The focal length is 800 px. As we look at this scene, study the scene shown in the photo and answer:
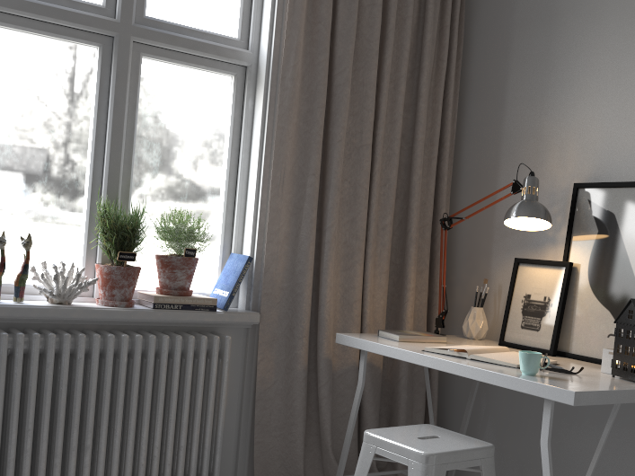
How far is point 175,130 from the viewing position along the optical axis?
9.78 ft

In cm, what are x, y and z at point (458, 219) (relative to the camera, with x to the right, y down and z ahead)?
(60, -8, 340)

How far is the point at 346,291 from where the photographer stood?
10.2 ft

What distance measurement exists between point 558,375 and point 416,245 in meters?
1.07

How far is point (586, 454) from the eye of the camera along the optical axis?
2.74 meters

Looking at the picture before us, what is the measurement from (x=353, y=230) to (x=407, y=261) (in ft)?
0.89

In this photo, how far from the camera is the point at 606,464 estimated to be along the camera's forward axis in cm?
267

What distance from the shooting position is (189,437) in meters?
2.82

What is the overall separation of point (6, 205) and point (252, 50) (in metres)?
1.07

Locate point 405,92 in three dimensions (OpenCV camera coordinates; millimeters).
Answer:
(364, -601, 3313)

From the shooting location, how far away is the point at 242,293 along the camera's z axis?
3.05 m

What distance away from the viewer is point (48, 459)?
2601 mm

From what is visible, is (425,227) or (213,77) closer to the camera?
(213,77)

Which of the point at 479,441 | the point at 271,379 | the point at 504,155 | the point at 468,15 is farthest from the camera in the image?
the point at 468,15

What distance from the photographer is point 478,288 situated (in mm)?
3156

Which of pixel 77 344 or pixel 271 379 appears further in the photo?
pixel 271 379

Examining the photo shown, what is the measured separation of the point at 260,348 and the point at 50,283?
791mm

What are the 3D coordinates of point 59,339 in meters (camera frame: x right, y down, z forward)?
(-0.83, 0.33, 2.57)

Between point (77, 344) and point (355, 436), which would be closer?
point (77, 344)

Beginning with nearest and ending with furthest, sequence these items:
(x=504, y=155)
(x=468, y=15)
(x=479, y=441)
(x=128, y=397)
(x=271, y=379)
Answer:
(x=479, y=441)
(x=128, y=397)
(x=271, y=379)
(x=504, y=155)
(x=468, y=15)

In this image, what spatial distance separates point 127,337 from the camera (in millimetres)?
2648

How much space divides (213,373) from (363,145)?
41.2 inches

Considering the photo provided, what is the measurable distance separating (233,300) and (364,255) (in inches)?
21.4
